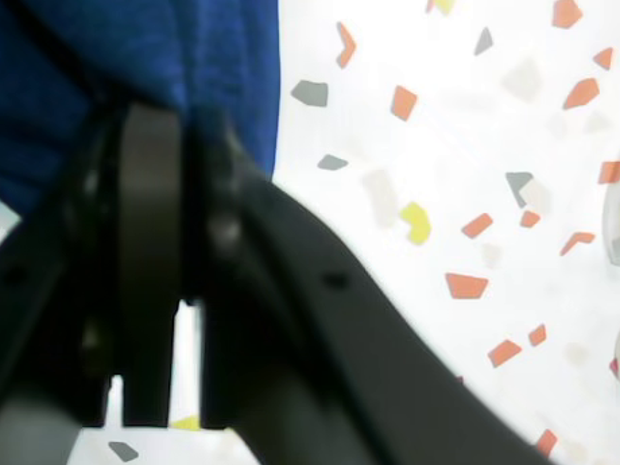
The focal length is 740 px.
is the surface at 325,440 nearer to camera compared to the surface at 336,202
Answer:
Yes
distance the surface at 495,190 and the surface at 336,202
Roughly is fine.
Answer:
approx 5 centimetres
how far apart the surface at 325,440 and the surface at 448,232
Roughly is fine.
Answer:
Around 16 centimetres.
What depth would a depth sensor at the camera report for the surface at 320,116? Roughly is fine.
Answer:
21 centimetres, roughly.
